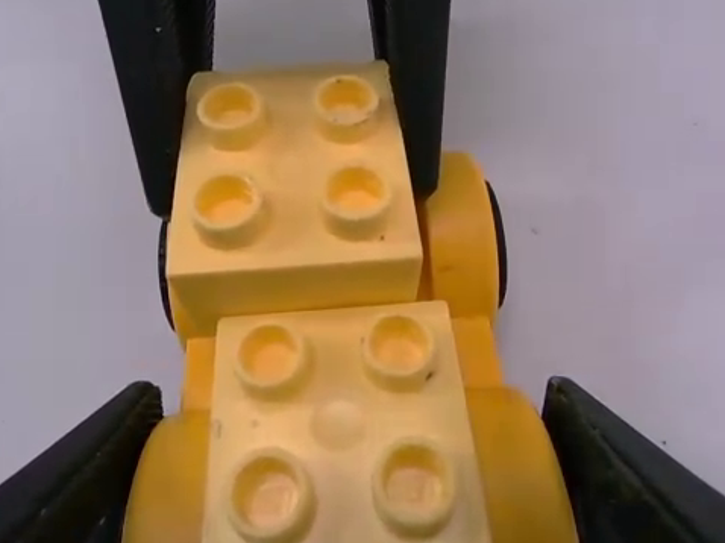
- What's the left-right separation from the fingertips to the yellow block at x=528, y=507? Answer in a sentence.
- The lateral shift required before the jaws line up with the yellow block at x=528, y=507 is 2.1 centimeters right.
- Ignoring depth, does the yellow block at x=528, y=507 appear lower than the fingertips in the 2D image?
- Yes.
